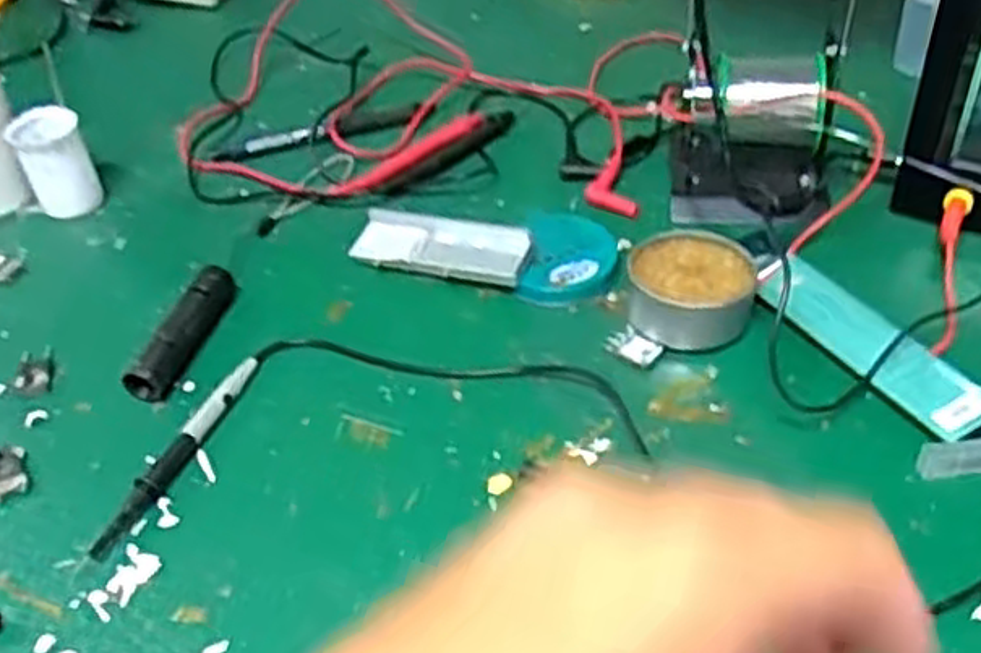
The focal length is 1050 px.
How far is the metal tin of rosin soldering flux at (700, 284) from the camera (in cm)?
53.7
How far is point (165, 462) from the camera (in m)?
0.472
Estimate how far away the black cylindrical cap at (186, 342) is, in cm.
52.7
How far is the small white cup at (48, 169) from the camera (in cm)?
59.6
